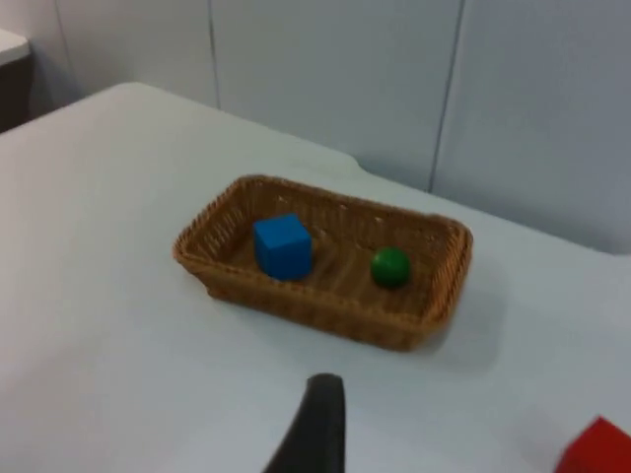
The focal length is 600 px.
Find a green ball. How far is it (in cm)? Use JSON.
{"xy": [390, 263], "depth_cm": 63.0}
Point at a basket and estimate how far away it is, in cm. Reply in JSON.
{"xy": [338, 301], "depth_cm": 56.2}
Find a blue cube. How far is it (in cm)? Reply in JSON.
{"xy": [281, 238], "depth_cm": 63.1}
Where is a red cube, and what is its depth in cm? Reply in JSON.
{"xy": [601, 450], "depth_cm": 45.9}
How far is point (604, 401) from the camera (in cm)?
55.5
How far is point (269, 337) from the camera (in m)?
0.611
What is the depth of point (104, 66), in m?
1.134
